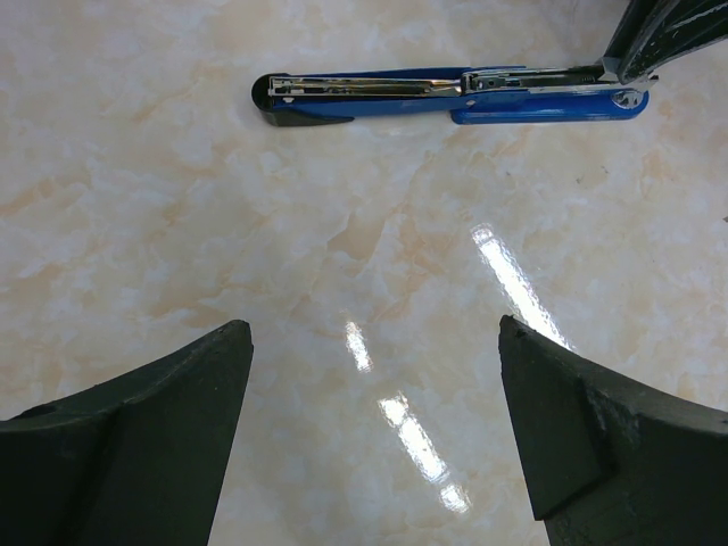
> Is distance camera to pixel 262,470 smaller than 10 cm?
no
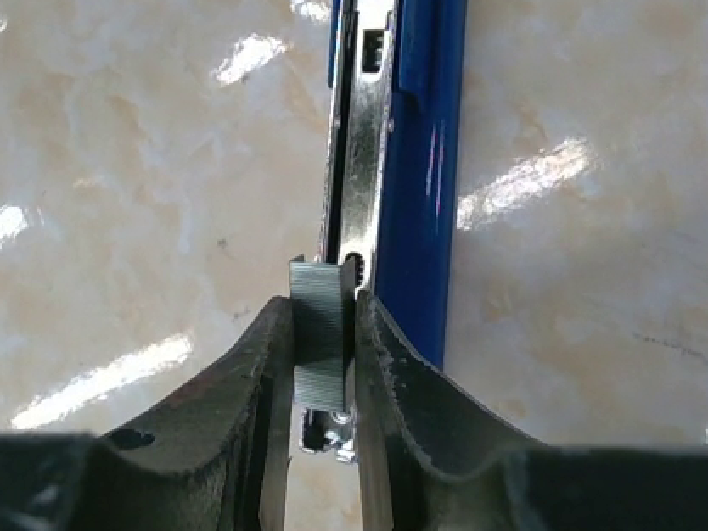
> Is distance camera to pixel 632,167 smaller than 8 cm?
no
